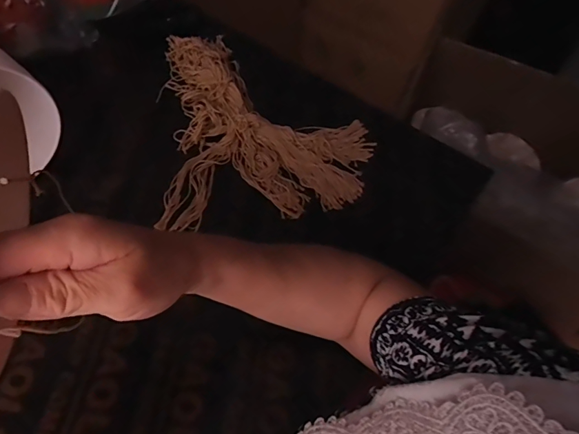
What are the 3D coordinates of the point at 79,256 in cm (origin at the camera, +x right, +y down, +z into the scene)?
(-10.1, 1.9, 19.2)

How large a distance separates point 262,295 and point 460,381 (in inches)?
5.71

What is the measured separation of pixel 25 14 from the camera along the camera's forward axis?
1.928 feet

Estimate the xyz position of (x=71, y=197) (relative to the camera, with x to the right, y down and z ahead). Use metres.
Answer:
(-0.261, -0.023, 0.481)

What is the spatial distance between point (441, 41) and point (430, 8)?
7.9cm

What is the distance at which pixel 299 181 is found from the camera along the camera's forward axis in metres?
0.545

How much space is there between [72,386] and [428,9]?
3.291ft

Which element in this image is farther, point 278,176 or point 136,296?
point 278,176

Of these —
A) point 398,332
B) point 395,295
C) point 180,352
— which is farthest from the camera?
point 180,352

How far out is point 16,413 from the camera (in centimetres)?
36.6

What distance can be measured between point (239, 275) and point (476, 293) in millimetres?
720

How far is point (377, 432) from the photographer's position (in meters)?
0.275

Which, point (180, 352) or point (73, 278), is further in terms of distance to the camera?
point (180, 352)

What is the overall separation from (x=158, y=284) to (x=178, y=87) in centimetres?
48.8

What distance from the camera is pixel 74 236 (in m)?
0.190

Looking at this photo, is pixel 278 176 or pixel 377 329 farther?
pixel 278 176

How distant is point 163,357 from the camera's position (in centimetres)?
40.1

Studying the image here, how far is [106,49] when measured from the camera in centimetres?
64.8

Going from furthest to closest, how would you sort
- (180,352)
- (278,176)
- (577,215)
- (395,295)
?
(577,215)
(278,176)
(180,352)
(395,295)

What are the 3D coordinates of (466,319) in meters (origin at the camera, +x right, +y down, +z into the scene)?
(0.129, 0.075, 0.299)

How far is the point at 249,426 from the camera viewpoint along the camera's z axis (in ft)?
1.236

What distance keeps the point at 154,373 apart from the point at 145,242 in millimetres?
233

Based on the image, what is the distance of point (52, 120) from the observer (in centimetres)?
47.4
